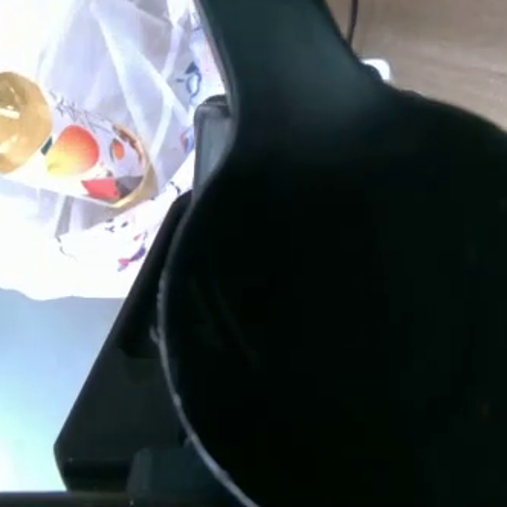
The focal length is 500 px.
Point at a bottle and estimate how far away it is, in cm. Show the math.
Position in the image: (37, 139)
Endpoints: (15, 178), (57, 95)
Apparent size = √((57 − 15)² + (178 − 95)²) = 93 px
True size ≈ 6.4 cm
Distance = focal length × true size / apparent size = 500 × 6.4 / 93 = 34.4 cm
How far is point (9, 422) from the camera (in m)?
1.35
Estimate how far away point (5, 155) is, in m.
0.32
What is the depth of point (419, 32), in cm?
35.8
